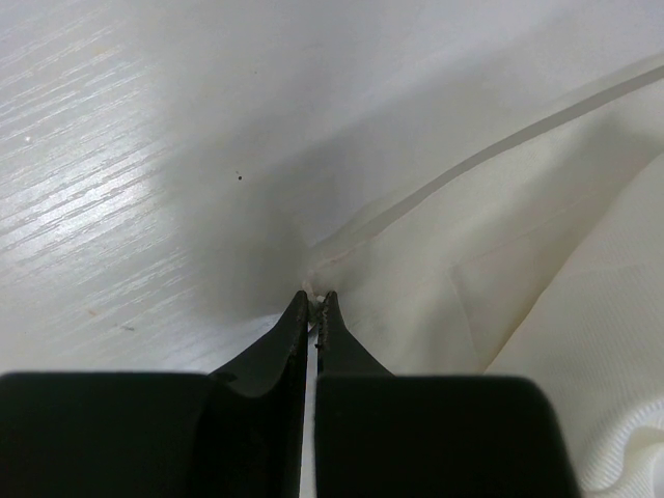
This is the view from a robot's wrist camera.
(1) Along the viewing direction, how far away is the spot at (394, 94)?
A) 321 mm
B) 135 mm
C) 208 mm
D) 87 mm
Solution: B)
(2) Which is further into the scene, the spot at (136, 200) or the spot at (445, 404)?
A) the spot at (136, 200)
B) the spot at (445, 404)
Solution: A)
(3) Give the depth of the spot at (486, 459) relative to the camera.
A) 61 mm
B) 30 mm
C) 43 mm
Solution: B)
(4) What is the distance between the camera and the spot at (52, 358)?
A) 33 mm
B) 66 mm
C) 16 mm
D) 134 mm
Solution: D)
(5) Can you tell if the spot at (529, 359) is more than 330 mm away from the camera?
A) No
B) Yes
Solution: A)
